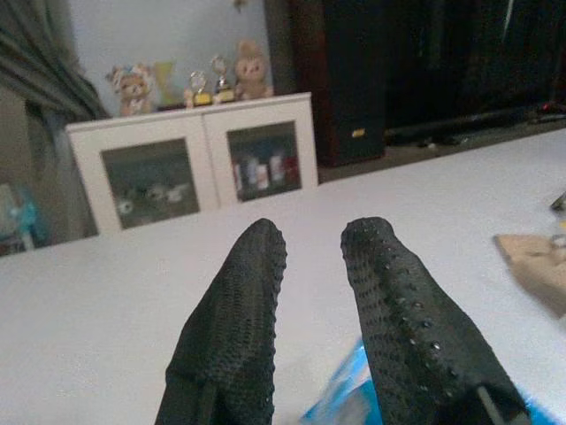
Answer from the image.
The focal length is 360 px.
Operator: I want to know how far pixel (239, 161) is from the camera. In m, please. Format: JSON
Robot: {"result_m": 1.134}
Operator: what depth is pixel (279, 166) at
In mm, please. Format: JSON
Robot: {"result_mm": 1187}
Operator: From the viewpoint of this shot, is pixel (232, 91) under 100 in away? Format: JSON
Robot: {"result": true}
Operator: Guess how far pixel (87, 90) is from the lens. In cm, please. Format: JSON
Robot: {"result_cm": 114.8}
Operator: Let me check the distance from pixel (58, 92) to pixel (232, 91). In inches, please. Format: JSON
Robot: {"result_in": 21.8}
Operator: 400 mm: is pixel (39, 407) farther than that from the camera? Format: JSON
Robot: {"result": false}
